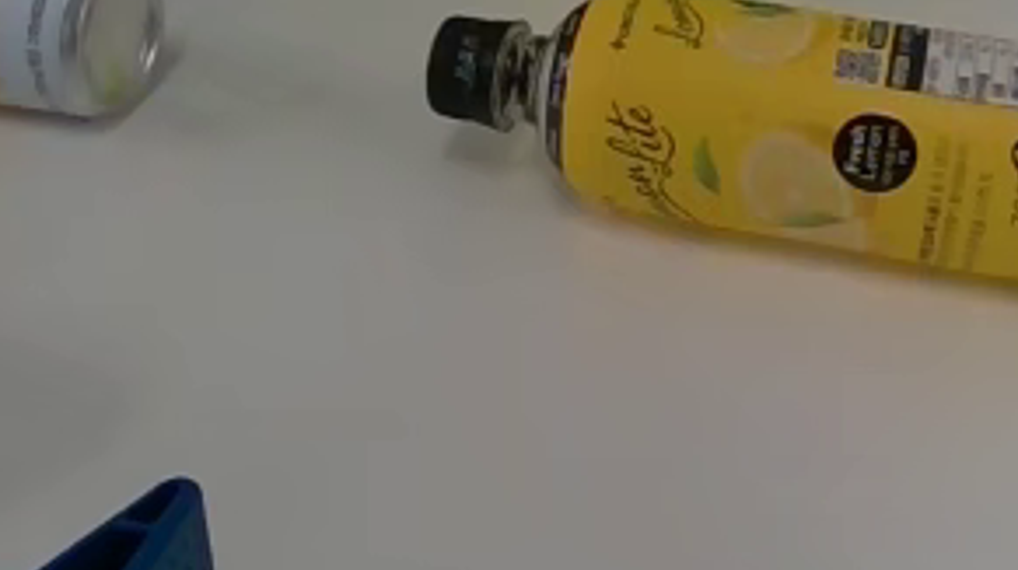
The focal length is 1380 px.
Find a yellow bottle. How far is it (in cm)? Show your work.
Position in the image: (820, 138)
Endpoints: (786, 247), (824, 16)
Apparent span = √((824 - 786)² + (247 - 16)²) = 234 px
Actual span ≈ 6.3 cm
Distance = focal length × actual span / apparent span = 1380 × 6.3 / 234 = 37.2 cm
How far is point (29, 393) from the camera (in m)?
0.323
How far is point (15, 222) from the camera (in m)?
0.377
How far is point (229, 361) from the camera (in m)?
0.336
